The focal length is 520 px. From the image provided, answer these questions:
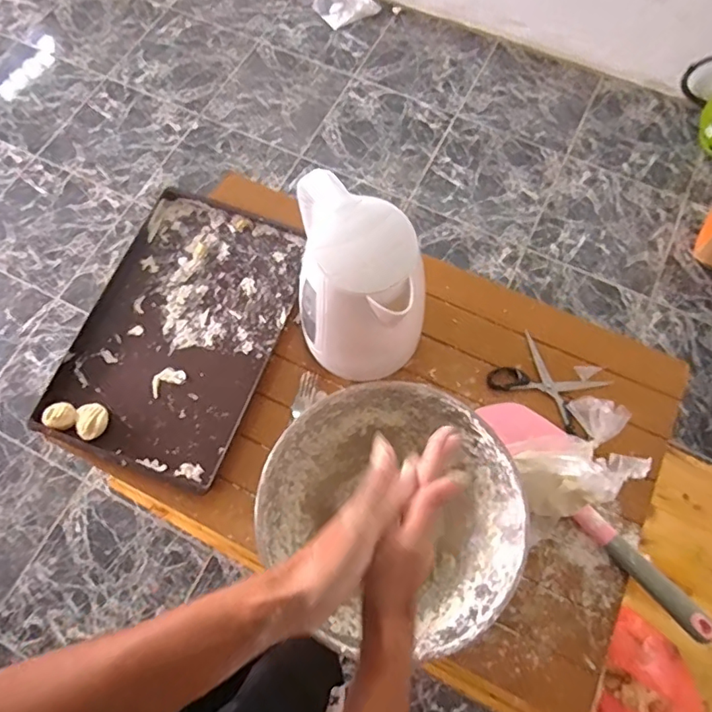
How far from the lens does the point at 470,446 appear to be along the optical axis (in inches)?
23.08

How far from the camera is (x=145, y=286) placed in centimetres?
70.8

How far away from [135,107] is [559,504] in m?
1.860

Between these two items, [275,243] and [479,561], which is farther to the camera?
[275,243]

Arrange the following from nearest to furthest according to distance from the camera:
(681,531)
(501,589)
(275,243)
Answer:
(501,589) → (275,243) → (681,531)

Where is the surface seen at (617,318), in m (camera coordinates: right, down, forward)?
(0.762, -0.111, 1.534)

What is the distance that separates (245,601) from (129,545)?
1161 millimetres

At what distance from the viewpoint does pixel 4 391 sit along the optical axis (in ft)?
4.762

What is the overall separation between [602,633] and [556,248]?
4.098ft

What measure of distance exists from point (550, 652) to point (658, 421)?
29.5 centimetres

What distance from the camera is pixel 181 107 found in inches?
70.16

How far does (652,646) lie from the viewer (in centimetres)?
90.7

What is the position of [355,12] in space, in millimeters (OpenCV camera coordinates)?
(-1, -1255, 1908)

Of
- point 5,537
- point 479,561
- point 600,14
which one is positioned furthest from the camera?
point 600,14

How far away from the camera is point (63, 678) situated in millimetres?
336

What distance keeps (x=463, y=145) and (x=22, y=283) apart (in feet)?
4.748

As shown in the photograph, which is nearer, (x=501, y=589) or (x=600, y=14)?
(x=501, y=589)

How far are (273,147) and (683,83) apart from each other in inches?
52.30

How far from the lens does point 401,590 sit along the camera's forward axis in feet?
1.211

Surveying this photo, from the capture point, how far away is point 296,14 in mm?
1948

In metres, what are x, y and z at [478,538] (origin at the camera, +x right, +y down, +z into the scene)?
(0.134, 0.200, 0.575)

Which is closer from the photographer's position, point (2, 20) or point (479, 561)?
point (479, 561)

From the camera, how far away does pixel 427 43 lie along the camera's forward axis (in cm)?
187.0
